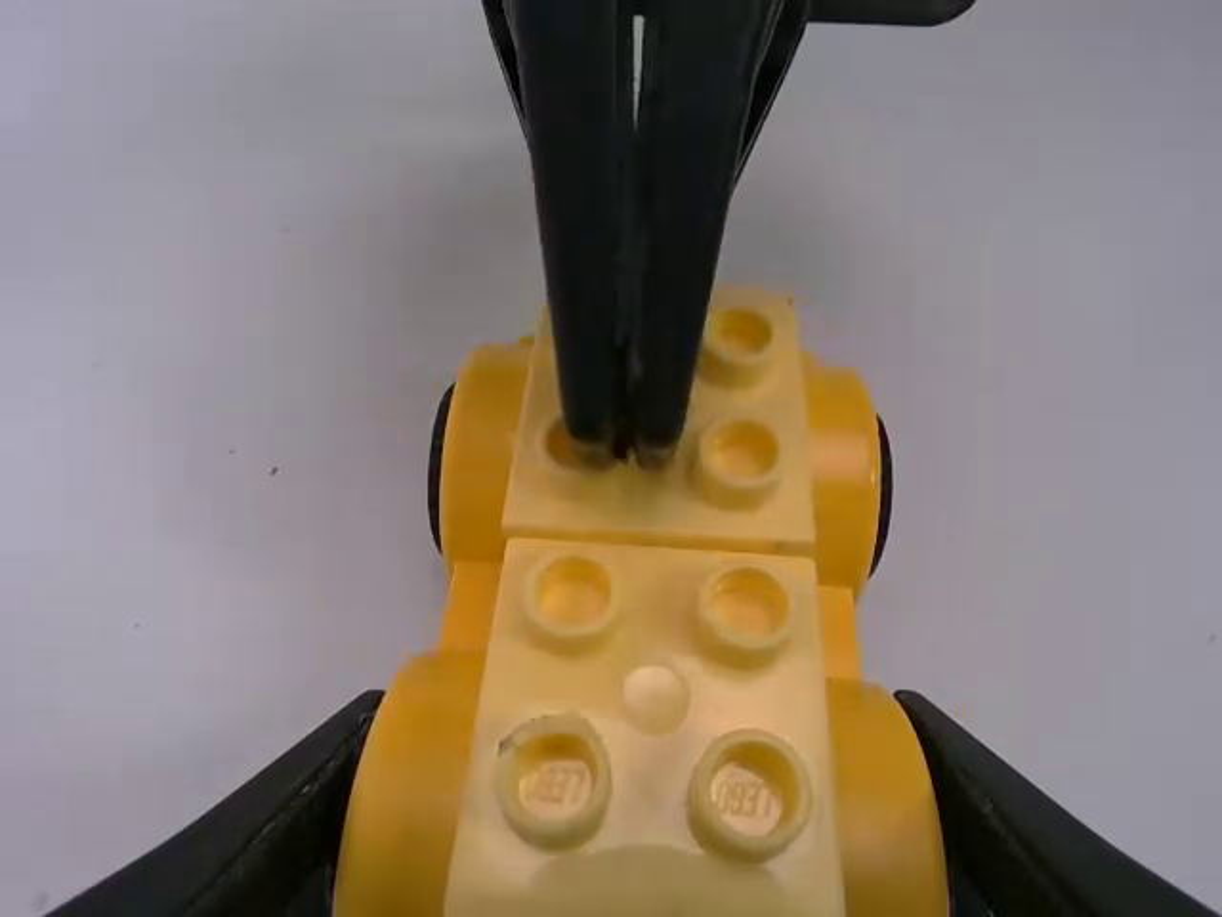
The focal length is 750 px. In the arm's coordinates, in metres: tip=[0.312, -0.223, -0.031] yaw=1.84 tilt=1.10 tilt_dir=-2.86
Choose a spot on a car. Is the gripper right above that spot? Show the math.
Car: pixel (659, 652)
Going straight down, the gripper lands at: (631, 736)
Error right in the image ≈ 0.004 m
Error up in the image ≈ -0.001 m
Image right, in the arm's axes = (cos(yaw), sin(yaw)) = (cos(1.84), sin(1.84)) = (-0.266, 0.964)
Image up, in the arm's axes = (-sin(yaw), cos(yaw)) = (-0.964, -0.266)
Move = error right * image right + error up * image up = 0.004 * (-0.266, 0.964) + (-0.001) * (-0.964, -0.266) = (0.000, 0.004) m
New position = tip + move = (0.312, -0.223) + (0.000, 0.004) = (0.312, -0.219) m
Distance to move = sqrt(0.000^2 + 0.004^2) = 0.004 m
Lined up (within 0.02 m)? 0.004 < 0.02, so yes
